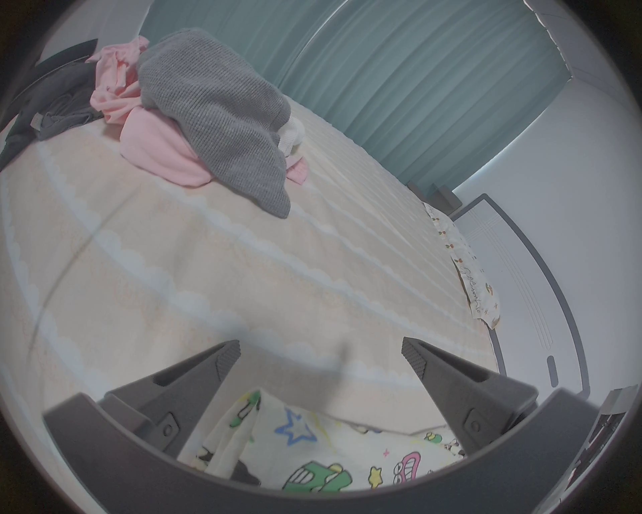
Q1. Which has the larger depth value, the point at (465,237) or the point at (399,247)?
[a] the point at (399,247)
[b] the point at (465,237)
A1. [b]

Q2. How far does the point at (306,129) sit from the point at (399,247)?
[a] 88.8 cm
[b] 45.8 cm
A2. [b]

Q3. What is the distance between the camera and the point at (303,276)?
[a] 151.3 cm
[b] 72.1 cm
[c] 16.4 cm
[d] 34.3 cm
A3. [c]

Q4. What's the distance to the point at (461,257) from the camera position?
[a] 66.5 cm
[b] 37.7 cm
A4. [a]

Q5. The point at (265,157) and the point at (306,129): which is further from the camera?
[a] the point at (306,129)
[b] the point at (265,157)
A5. [a]

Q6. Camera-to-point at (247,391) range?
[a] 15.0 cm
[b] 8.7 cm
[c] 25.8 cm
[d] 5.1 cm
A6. [b]

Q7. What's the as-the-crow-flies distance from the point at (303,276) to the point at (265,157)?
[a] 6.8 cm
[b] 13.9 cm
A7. [b]

